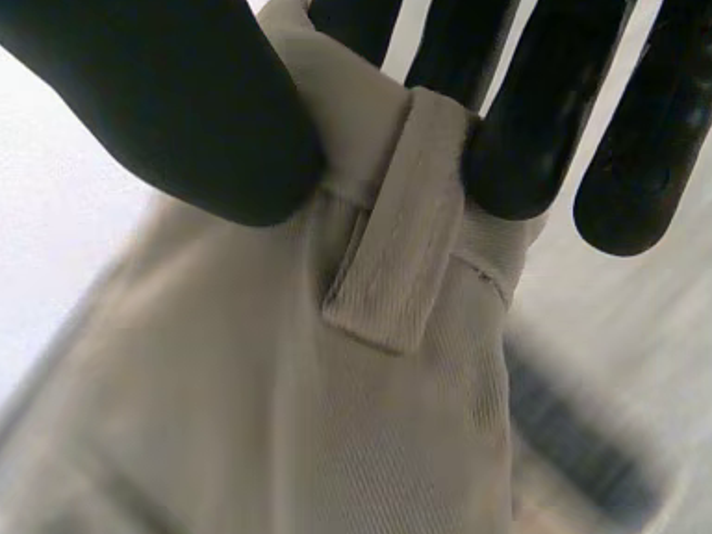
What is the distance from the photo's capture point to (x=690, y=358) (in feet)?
1.99

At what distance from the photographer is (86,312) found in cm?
94.5

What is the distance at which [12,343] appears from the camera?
0.89 metres

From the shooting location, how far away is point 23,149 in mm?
777

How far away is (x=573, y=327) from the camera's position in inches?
26.01

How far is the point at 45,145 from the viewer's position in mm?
793

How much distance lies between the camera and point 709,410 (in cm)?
58.8

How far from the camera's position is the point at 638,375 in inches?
24.51

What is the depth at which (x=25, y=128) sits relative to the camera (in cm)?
77.0
